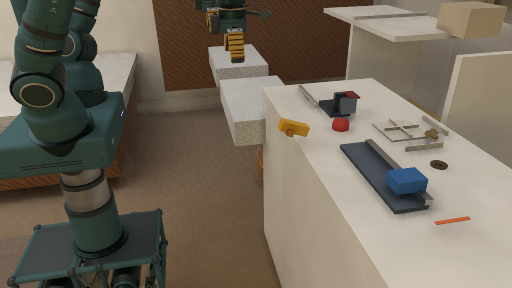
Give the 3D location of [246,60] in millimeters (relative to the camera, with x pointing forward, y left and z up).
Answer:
(2568, 67, 592)

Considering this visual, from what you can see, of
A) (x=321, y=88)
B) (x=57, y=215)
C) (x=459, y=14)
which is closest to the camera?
(x=321, y=88)

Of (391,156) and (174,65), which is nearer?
(391,156)

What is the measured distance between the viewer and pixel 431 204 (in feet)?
2.88

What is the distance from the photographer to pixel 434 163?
3.491ft

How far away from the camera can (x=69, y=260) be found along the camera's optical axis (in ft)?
4.21

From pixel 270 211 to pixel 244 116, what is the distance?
1.645 feet

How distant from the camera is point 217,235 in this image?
208.7 cm

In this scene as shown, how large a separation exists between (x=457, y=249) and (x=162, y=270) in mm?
1089

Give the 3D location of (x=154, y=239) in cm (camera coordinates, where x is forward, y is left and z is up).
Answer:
(135.9, 38.1, -35.8)

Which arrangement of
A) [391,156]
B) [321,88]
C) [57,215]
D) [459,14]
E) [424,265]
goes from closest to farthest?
1. [424,265]
2. [391,156]
3. [321,88]
4. [459,14]
5. [57,215]

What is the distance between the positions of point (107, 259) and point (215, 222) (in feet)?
3.13

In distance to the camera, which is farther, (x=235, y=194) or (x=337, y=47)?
(x=337, y=47)

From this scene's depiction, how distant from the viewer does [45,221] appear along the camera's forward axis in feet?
7.30

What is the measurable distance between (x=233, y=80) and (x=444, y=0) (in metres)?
1.79

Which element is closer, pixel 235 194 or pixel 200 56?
pixel 235 194

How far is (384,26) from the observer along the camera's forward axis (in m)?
2.03

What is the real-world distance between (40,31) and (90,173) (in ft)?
1.76

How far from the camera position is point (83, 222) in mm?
1222

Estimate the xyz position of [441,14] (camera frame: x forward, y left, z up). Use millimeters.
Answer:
(1893, -969, 676)

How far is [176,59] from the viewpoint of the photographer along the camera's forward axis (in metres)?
3.11

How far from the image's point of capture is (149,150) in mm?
2987

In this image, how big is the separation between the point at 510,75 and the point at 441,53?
148.8 cm
